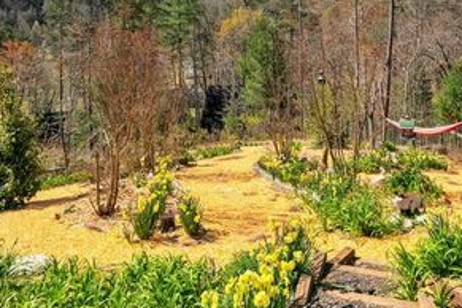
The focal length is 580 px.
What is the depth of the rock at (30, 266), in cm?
539.6
